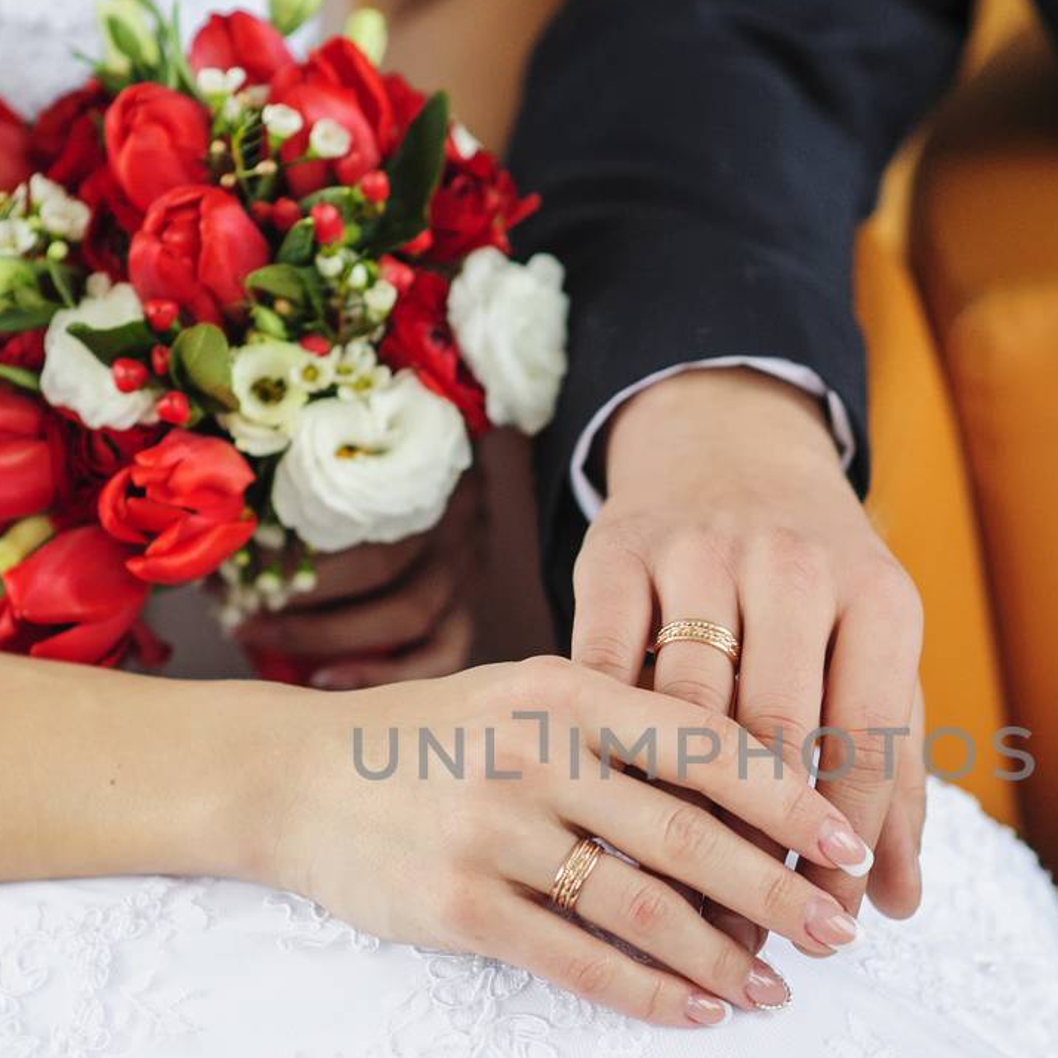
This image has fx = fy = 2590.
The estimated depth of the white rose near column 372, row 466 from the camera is 73.3 centimeters.
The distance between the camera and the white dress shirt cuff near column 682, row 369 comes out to 78.1 centimeters.
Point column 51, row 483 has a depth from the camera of 73.7 centimeters.
